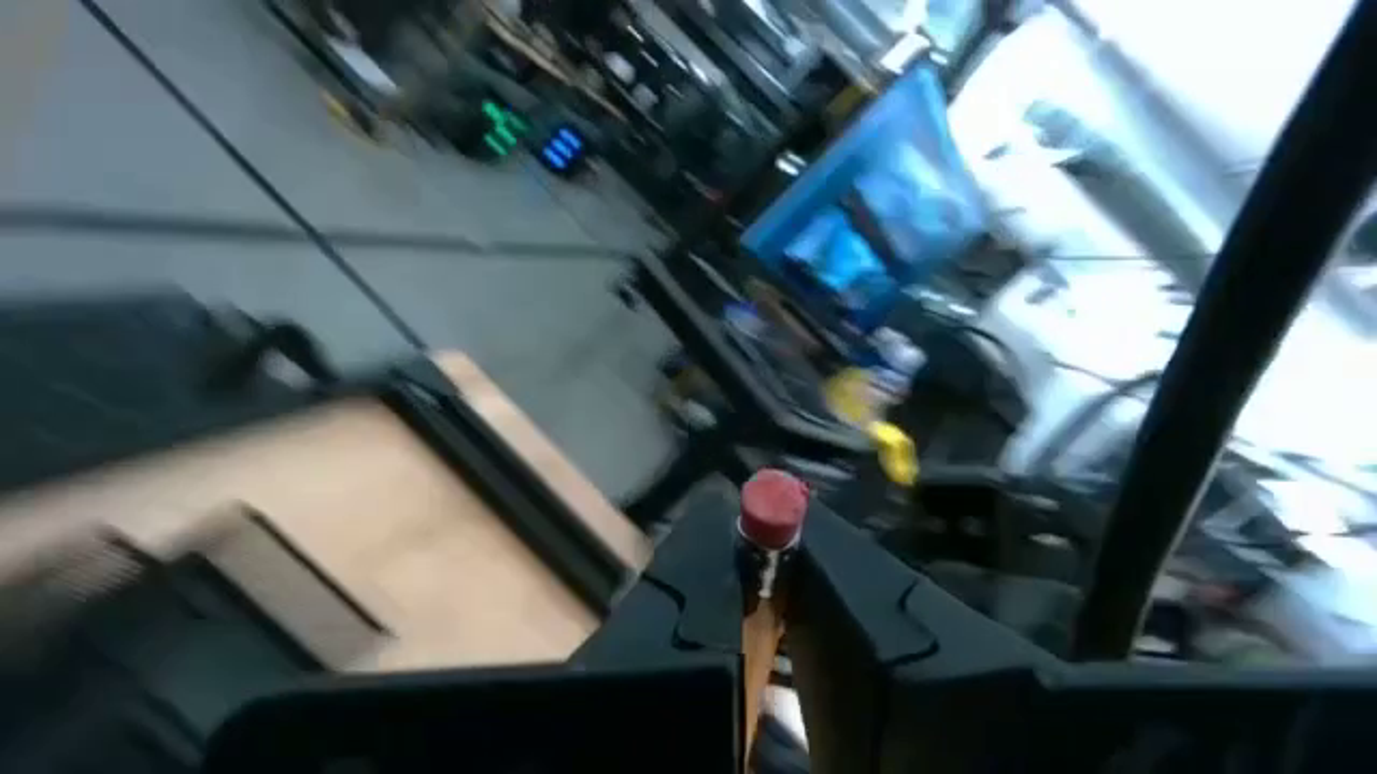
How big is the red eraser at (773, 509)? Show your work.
True size ≈ 1.0 cm
Edge pixels: (771, 551), (776, 469)
Apparent size = √((776 - 771)² + (551 - 469)²) = 82 px
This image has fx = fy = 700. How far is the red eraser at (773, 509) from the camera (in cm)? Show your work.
Depth = focal length · true size / apparent size = 700 · 1.0 / 82 = 8.5 cm
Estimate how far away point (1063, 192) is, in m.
4.13
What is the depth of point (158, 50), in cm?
257.9
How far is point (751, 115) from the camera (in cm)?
470.8
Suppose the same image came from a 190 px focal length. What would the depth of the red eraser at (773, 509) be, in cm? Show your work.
Depth = focal length · true size / apparent size = 190 · 1.0 / 82 = 2.3 cm
